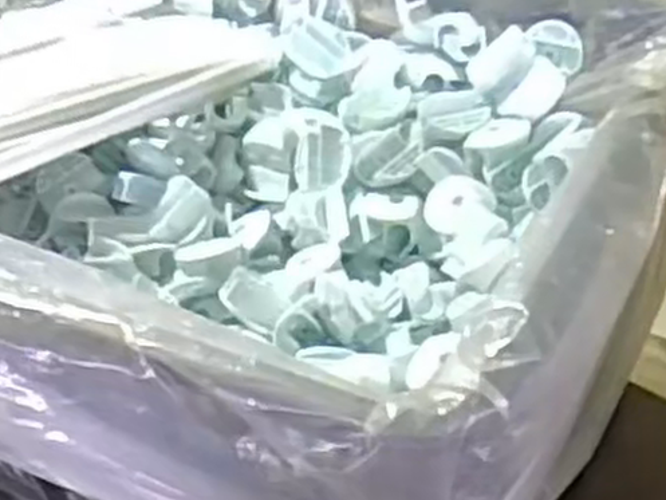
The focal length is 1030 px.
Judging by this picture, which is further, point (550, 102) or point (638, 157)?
point (550, 102)

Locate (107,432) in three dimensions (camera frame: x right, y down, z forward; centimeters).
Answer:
(-12.6, 10.2, 56.8)

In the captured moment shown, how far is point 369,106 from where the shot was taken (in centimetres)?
76.4

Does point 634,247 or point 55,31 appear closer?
point 634,247

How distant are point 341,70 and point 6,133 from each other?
265mm

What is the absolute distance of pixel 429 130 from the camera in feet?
2.420

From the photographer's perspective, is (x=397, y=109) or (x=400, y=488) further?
(x=397, y=109)

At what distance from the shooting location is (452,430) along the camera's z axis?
469 mm

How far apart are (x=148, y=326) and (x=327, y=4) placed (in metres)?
0.415

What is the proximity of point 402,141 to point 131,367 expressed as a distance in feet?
0.966

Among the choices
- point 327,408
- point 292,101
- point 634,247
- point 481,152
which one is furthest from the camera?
point 292,101

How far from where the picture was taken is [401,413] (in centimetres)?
47.2

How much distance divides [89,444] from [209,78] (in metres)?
0.325

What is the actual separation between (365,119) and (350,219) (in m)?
0.085

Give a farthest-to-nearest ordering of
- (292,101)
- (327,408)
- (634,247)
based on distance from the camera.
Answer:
(292,101) → (634,247) → (327,408)

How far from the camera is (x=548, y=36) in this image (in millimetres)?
762

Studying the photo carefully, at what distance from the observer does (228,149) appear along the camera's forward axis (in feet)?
2.586

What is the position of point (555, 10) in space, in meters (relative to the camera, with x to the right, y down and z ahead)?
(0.161, -0.173, 0.768)

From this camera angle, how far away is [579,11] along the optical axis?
75.5cm

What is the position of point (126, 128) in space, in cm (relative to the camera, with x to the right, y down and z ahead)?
(-15.0, -8.8, 75.4)

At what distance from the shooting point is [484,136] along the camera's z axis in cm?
72.5

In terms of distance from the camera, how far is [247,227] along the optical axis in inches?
28.92

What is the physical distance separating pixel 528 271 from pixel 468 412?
0.102 metres
